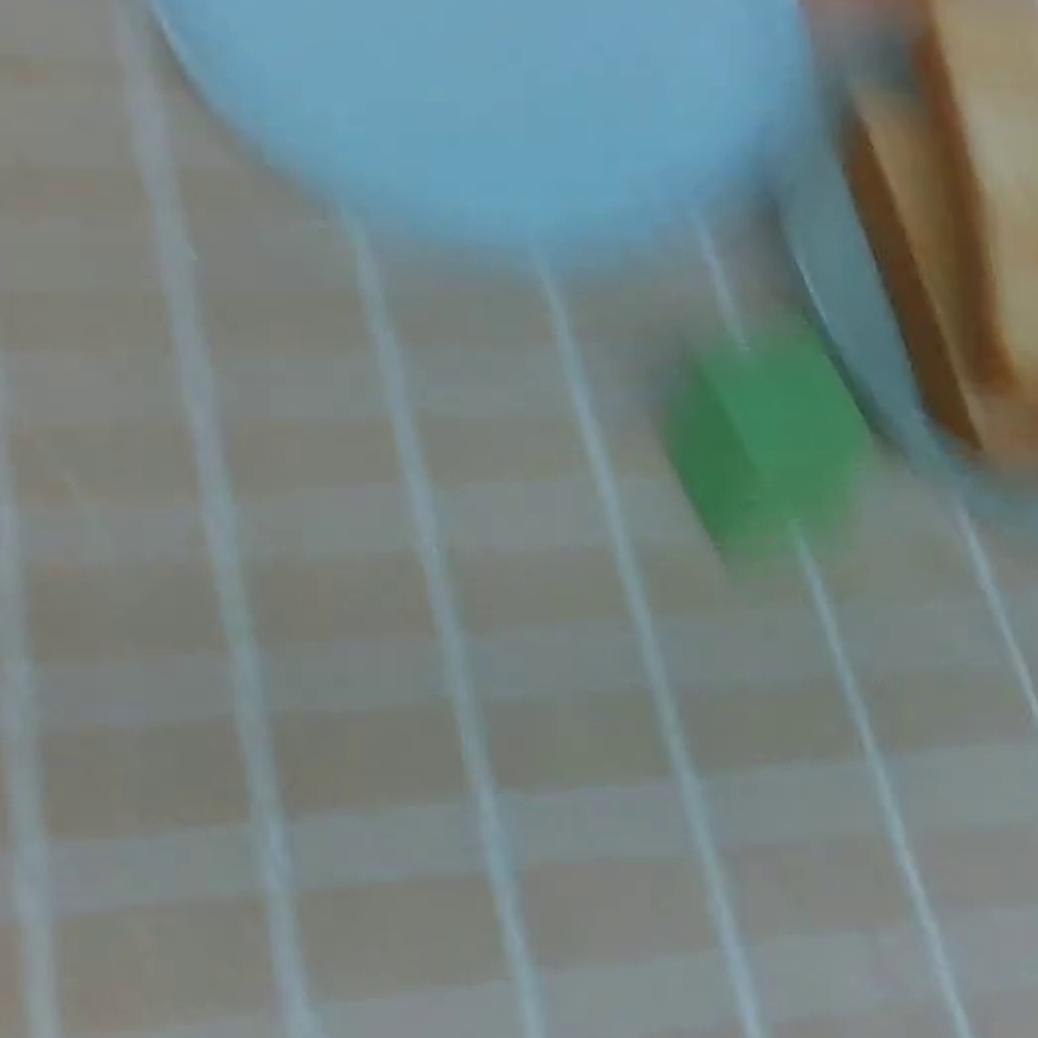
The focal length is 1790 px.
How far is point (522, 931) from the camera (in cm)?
38.7
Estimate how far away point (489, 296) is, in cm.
47.8
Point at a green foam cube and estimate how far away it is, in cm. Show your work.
Position in the image: (769, 435)
Endpoints: (742, 348), (794, 531)
Size in pixels = √((794 - 742)² + (531 - 348)²) = 190 px
Physical size ≈ 4.7 cm
Distance = focal length · physical size / size in pixels = 1790 · 4.7 / 190 = 44.3 cm
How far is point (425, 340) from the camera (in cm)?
46.6
